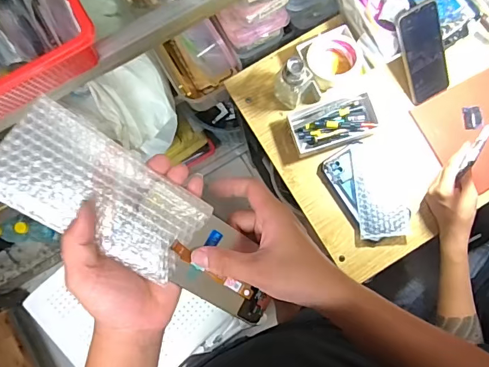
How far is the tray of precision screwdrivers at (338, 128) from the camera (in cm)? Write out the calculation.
Endpoints: (291, 134), (374, 110)
Physical size ≈ 15.7 cm
Size in the image = √((374 - 291)² + (134 - 110)²) = 86 px
Focal length ≈ 420 px
Depth = focal length · physical size / size in the image = 420 · 15.7 / 86 = 76.7 cm
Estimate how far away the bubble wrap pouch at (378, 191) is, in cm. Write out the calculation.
Endpoints: (372, 143), (379, 241)
Physical size ≈ 17.9 cm
Size in the image = √((379 - 372)² + (241 - 143)²) = 98 px
Depth = focal length · physical size / size in the image = 420 · 17.9 / 98 = 76.7 cm
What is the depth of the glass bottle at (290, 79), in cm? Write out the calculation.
Endpoints: (300, 58), (283, 106)
Physical size ≈ 8.9 cm
Size in the image = √((300 - 283)² + (106 - 58)²) = 51 px
Depth = focal length · physical size / size in the image = 420 · 8.9 / 51 = 73.3 cm
